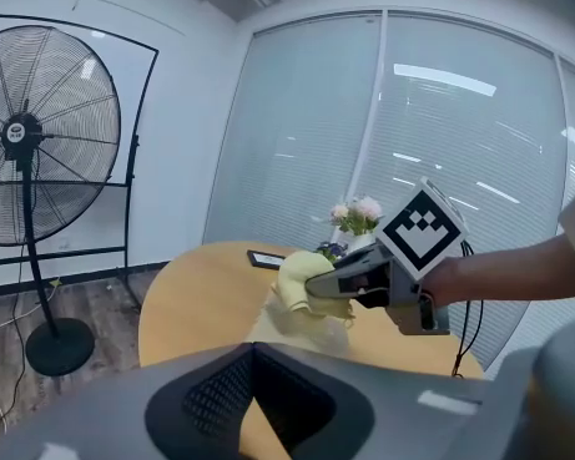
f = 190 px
Of the surface at (x=186, y=96) and the surface at (x=297, y=338), the shallower in depth is the surface at (x=297, y=338).
The surface at (x=186, y=96) and the surface at (x=212, y=256) sit about 56.1 inches from each other.
Between the surface at (x=212, y=256) and the surface at (x=134, y=94), the object deeper in the scene is the surface at (x=134, y=94).
In camera coordinates, the surface at (x=280, y=237) has a depth of 47.8 inches.
The Euclidean distance from the surface at (x=280, y=237) to the surface at (x=297, y=230) measures 5.2 inches.
The range from the camera to the surface at (x=297, y=230) is 45.6 inches.
